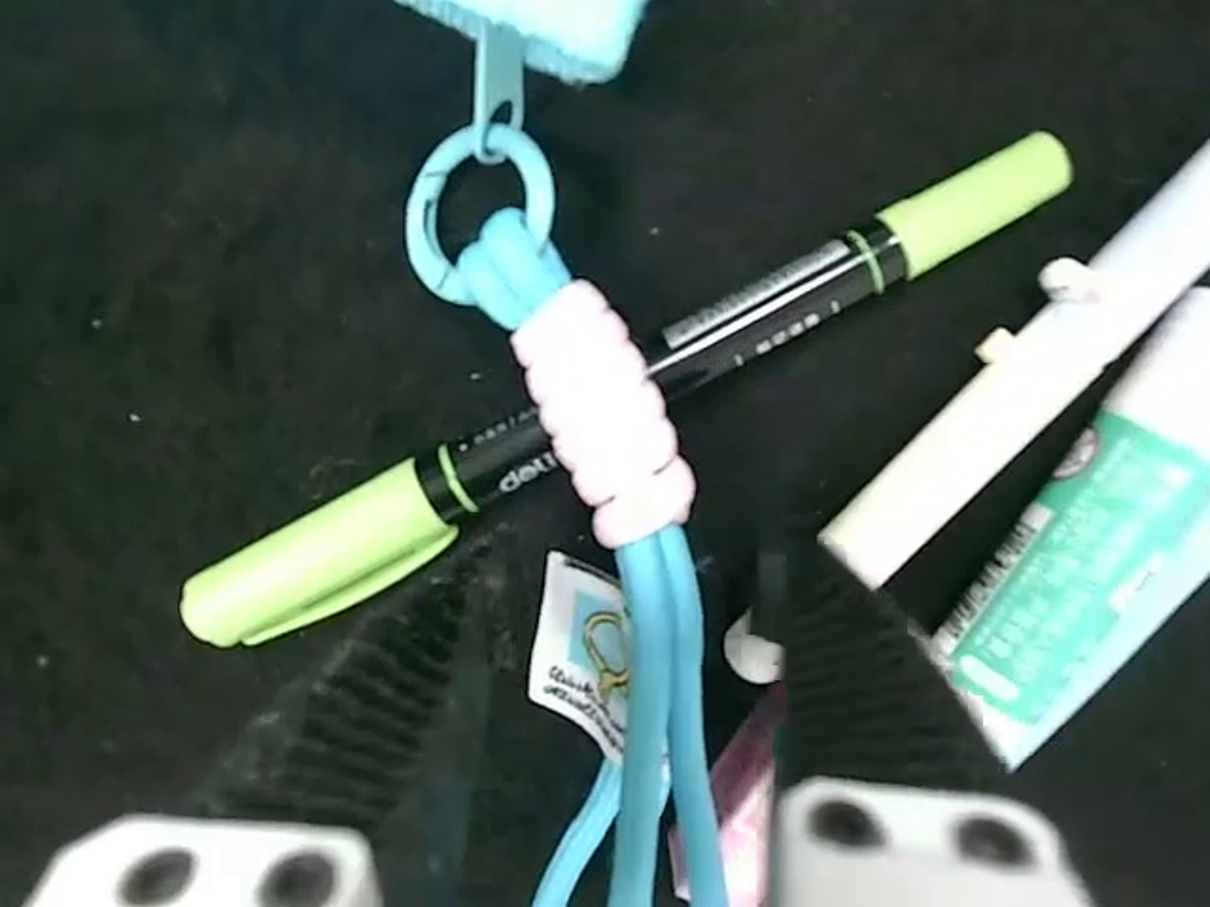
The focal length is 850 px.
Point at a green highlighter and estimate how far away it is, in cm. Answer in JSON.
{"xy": [322, 558], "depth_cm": 12.4}
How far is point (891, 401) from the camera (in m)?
0.134
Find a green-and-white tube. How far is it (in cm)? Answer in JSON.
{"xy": [1097, 567], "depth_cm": 13.0}
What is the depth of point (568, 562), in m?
0.138
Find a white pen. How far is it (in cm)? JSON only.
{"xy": [984, 426], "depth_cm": 12.6}
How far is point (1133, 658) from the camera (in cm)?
15.2
